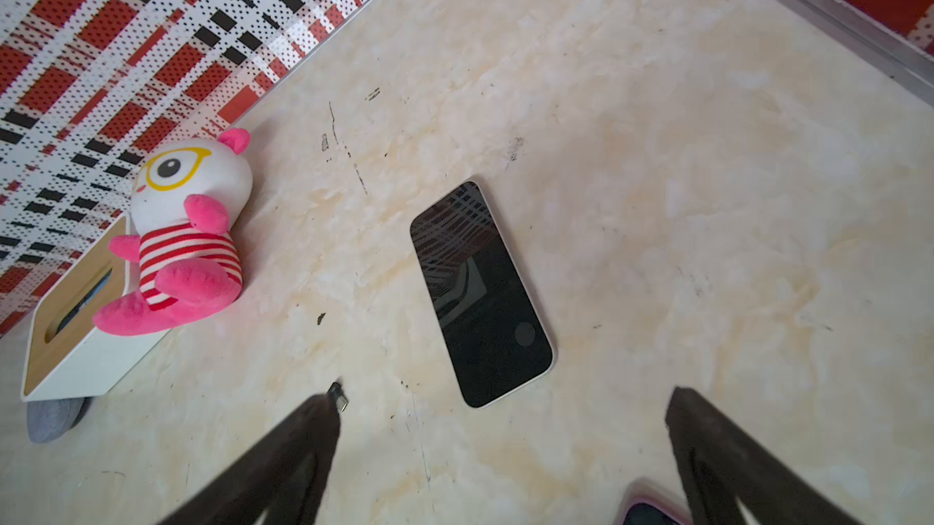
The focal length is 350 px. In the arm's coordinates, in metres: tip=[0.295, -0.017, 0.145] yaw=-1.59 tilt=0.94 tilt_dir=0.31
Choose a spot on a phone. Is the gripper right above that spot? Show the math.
Phone: pixel (500, 349)
Spot straight below the gripper: (592, 403)
Gap right in the image ≈ -0.058 m
Gap up in the image ≈ 0.030 m
Image right, in the arm's axes = (cos(yaw), sin(yaw)) = (cos(-1.59), sin(-1.59)) = (-0.019, -1.000)
Image up, in the arm's axes = (-sin(yaw), cos(yaw)) = (1.000, -0.019)
Move = gap right × image right + gap up × image up = -0.058 × (-0.019, -1.000) + 0.030 × (1.000, -0.019) = (0.031, 0.057) m
Target = tip + move = (0.295, -0.017) + (0.031, 0.057) = (0.326, 0.040) m
Length of the move = √(0.031² + 0.057²) = 0.065 m
Lined up (within 0.02 m)? 0.065 ≥ 0.02, so no
